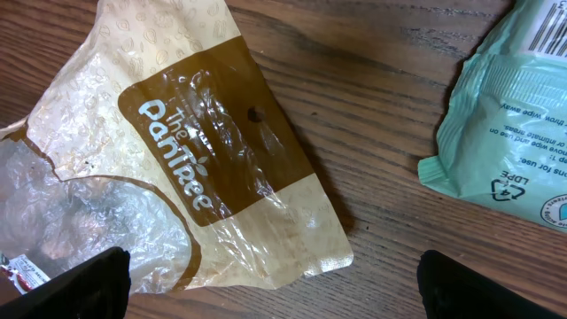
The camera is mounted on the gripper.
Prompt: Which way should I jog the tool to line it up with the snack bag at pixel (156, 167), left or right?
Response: Left

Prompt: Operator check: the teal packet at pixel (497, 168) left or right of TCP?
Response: Right

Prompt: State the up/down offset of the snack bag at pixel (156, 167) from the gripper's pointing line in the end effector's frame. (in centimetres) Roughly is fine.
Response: 1 cm up

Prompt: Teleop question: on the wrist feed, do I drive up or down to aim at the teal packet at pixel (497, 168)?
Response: Up

